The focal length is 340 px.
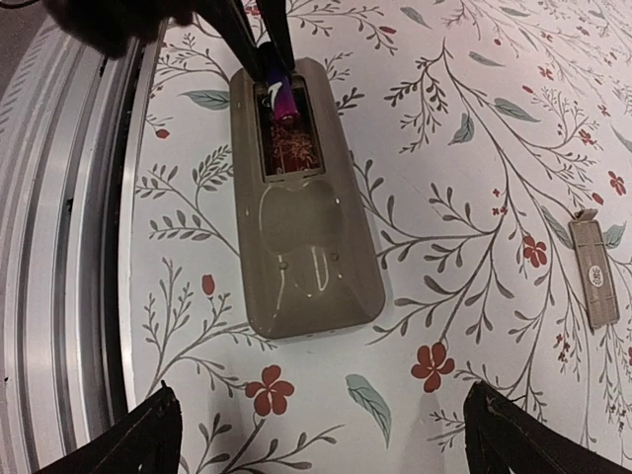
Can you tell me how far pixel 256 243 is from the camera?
4.58 inches

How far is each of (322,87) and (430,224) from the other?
0.259 ft

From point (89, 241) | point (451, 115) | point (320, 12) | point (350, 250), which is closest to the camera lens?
point (350, 250)

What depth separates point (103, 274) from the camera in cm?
14.1

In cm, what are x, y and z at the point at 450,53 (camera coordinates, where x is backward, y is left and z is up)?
(-18.5, -8.6, 11.7)

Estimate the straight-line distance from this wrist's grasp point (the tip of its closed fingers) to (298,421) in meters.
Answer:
0.026

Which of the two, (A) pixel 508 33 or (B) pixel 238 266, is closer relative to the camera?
(B) pixel 238 266

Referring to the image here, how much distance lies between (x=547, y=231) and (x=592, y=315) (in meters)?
0.048

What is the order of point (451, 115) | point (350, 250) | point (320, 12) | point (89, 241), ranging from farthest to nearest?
point (320, 12)
point (451, 115)
point (89, 241)
point (350, 250)

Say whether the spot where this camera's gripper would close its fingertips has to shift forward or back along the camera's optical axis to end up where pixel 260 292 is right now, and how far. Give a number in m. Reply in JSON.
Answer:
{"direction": "forward", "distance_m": 0.018}

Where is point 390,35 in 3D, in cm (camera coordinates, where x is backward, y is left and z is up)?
(-19.0, -4.8, 13.0)

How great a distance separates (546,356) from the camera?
118mm

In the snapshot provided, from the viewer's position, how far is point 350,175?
0.421 feet

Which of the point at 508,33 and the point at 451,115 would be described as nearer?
the point at 451,115

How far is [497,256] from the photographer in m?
0.135

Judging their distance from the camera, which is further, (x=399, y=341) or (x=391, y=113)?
(x=391, y=113)

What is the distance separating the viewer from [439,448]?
0.106 meters

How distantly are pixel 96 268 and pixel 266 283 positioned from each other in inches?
3.75

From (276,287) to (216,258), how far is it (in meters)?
0.038

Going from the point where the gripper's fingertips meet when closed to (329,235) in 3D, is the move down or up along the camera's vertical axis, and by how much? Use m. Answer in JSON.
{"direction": "up", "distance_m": 0.052}

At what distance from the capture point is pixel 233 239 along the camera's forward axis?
0.138 meters

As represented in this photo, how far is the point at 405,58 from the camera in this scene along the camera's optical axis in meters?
0.181

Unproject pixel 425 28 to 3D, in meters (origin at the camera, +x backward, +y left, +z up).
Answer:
(-0.195, -0.074, 0.143)

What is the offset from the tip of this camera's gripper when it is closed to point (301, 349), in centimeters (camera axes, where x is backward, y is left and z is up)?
(-2.9, 0.7, 0.9)

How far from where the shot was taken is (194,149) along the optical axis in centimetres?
15.6

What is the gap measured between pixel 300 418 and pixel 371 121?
138mm

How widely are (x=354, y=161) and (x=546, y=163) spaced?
0.361 ft
